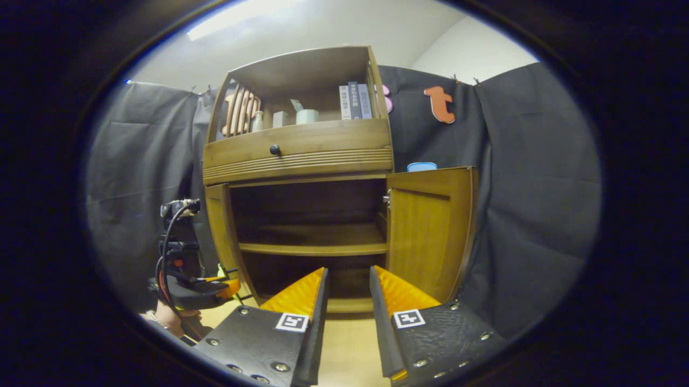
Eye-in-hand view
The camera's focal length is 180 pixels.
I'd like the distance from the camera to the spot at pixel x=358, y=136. From where the picture was taken, the spot at pixel x=358, y=136 is about 0.355 meters away.
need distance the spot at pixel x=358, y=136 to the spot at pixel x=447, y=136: The estimated distance from the spot at pixel x=447, y=136 to the spot at pixel x=358, y=136 is 0.652 meters.
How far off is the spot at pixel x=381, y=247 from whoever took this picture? Looking through the camera, the spot at pixel x=381, y=247 is about 0.406 meters away.
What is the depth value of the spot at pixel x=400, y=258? The distance between the lens and the spot at pixel x=400, y=258 is 0.295 meters.
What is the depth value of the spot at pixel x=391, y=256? The z-distance from the camera to the spot at pixel x=391, y=256 is 0.348 meters.
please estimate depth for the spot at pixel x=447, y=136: In camera coordinates, the spot at pixel x=447, y=136 has a depth of 0.734 meters.
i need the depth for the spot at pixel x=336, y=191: The camera depth at the spot at pixel x=336, y=191 is 0.702 meters.
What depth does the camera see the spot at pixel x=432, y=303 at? Seen from the camera, the spot at pixel x=432, y=303 lies at a depth of 0.075 meters.
